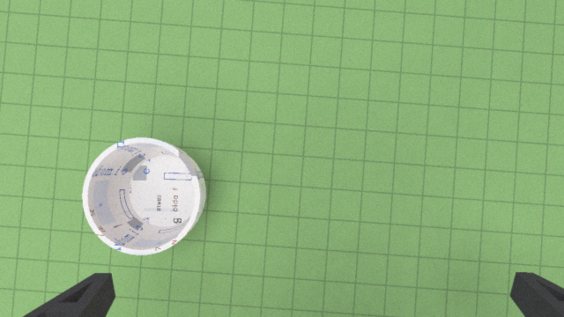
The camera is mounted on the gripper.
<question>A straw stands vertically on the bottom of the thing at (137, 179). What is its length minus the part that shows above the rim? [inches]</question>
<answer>1.2</answer>
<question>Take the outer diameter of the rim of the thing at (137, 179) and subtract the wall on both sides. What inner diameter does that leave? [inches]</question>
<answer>1.6</answer>
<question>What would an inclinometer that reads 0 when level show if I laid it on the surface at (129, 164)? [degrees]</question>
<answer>77</answer>
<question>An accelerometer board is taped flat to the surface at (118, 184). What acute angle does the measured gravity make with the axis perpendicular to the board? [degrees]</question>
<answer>77</answer>
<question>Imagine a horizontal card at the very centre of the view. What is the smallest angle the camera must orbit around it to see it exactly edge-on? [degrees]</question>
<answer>89</answer>
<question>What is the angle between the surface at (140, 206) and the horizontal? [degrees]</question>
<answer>0</answer>
